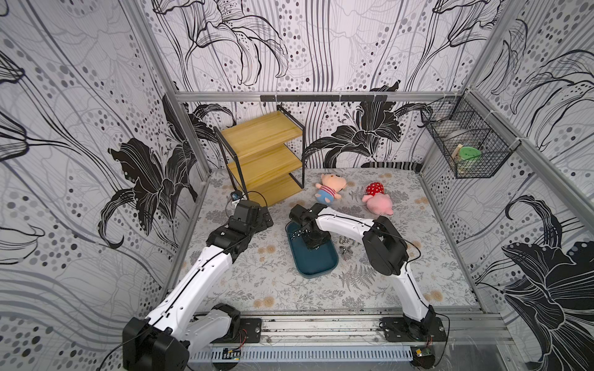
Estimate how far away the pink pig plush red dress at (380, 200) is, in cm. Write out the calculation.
True size: about 18.3 cm
Edges: (366, 186), (393, 213)
Size in the image = sqrt((393 - 366)^2 + (213 - 186)^2) = 38 px
Focal length: about 230 px
Depth = focal length * true size / size in the image = 230 * 18.3 / 38 = 110.8 cm
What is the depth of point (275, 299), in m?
0.820
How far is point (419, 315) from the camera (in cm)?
62.7
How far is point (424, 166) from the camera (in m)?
1.229
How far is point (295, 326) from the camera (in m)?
0.771
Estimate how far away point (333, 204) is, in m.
1.081
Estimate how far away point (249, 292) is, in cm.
83.8
